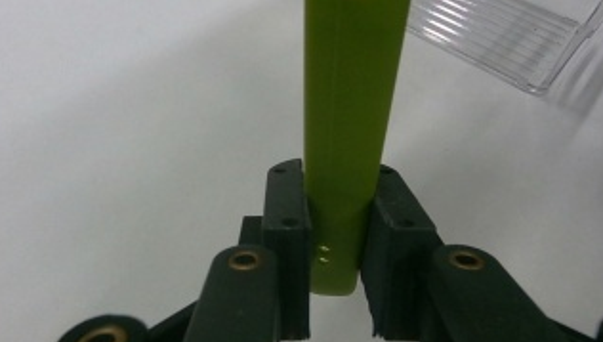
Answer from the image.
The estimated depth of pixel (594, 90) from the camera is 25.9 centimetres.
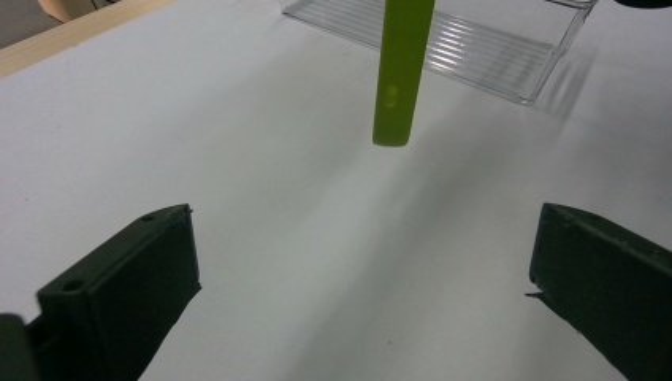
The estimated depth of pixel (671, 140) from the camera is 24.2 centimetres.
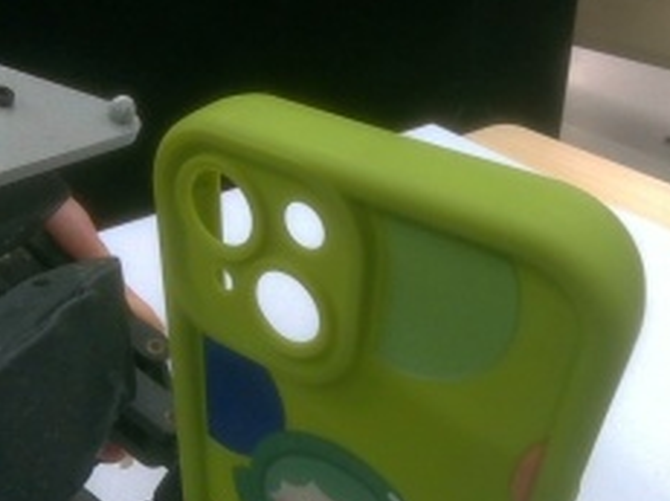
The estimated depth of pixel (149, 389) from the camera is 17.3 centimetres.
